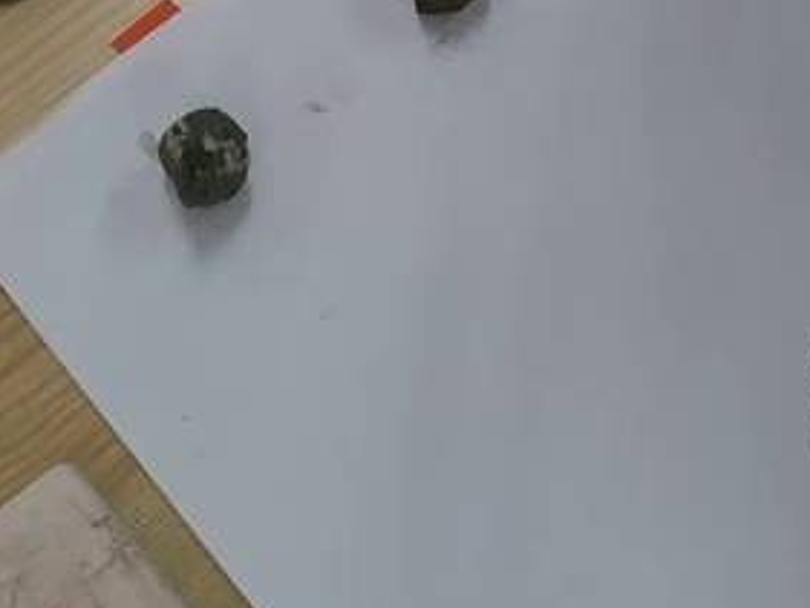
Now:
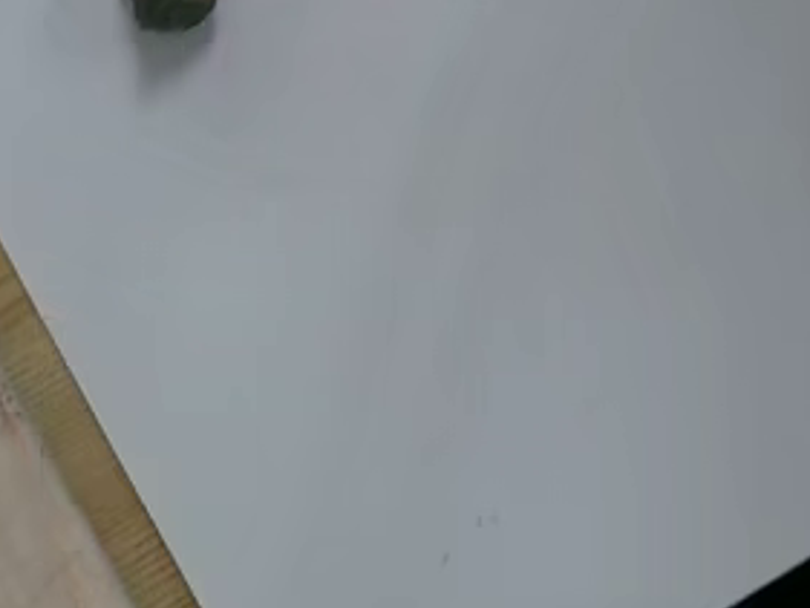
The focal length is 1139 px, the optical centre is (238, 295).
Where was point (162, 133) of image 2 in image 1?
[222, 292]
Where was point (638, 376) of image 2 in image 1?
[693, 422]
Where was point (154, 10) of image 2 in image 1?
[193, 189]
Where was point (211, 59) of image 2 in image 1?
[252, 221]
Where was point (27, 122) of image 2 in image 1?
[106, 305]
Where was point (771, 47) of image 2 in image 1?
[745, 109]
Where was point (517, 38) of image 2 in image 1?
[514, 149]
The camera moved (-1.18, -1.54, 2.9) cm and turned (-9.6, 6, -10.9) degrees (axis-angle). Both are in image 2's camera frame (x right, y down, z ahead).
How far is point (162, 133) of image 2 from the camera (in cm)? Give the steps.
Match in image 1: (222, 292)
Lens distortion: small
Corrected for the turn = (222, 292) rotated by (9.6, -6, 10.9) degrees = (121, 85)
Shift in y = 85 - 133 = -48 px
Pixels from centre = 85 - 295 = -210 px
Depth = (focal length · move down - pixels from centre · move ahead) / shift = (1139 · (-1.54) - (-210) · 2.9) / (-48) = (-1754.06 - (-609)) / (-48) = -1145.06 / (-48) = 23.9 cm
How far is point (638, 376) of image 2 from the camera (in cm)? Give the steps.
Match in image 1: (693, 422)
Lens distortion: small
Corrected for the turn = (693, 422) rotated by (9.6, -6, 10.9) degrees = (544, 300)
Shift in x = 544 - 638 = -94 px
Pixels from centre = 544 - 238 = 306 px
Depth = (focal length · move right - pixels from centre · move ahead) / shift = (1139 · (-1.18) - 306 · 2.9) / (-94) = (-1344.02 - 887.4) / (-94) = -2231.42 / (-94) = 23.7 cm
